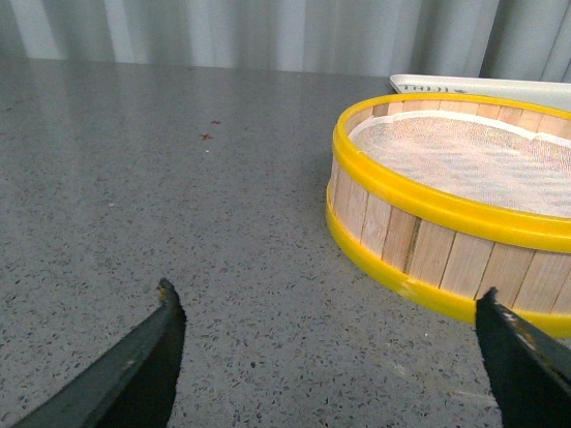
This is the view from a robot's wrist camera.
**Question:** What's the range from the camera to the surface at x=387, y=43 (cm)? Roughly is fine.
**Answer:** Roughly 70 cm.

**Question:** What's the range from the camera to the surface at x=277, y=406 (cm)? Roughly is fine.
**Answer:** Roughly 17 cm.

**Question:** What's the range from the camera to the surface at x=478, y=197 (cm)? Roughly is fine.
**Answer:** Roughly 28 cm.

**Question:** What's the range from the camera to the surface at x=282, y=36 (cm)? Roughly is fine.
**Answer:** Roughly 70 cm.

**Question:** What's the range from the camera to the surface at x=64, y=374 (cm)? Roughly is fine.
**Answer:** Roughly 18 cm.

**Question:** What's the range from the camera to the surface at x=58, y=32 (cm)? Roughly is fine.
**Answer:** Roughly 72 cm.

